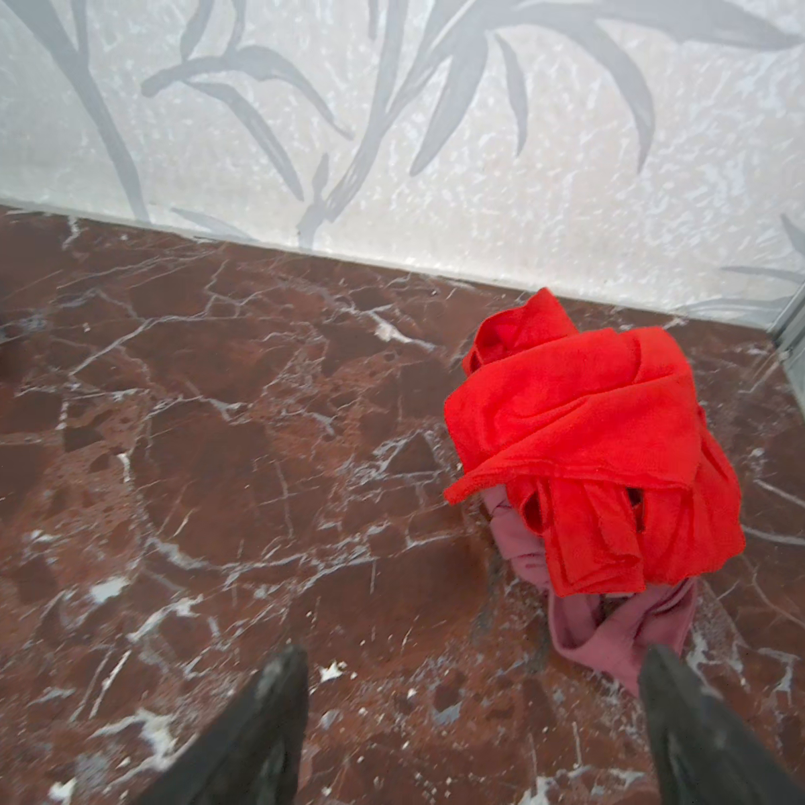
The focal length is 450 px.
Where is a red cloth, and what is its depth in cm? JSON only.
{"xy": [573, 412], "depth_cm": 29.4}
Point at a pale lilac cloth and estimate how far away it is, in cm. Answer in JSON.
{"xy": [608, 644], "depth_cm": 27.8}
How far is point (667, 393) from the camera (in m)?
0.310
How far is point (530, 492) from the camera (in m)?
0.289
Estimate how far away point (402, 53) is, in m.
0.417
